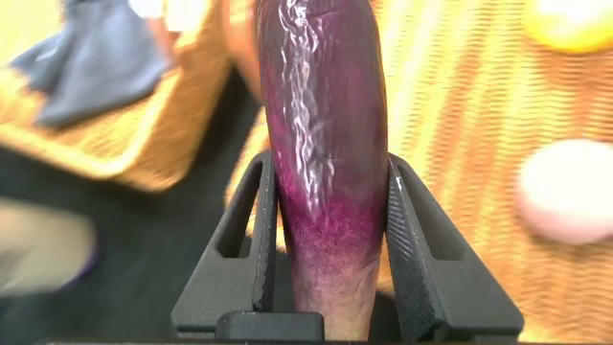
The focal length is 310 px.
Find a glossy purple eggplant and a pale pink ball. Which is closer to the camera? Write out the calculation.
Glossy purple eggplant: pixel (326, 143), depth: about 9.7 cm
Pale pink ball: pixel (570, 187), depth: about 18.9 cm
Compare the depths: 9.7 < 18.9
Closer to the camera: glossy purple eggplant
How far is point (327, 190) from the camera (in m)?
0.10
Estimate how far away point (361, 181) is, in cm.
10.1
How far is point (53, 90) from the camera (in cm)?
30.4
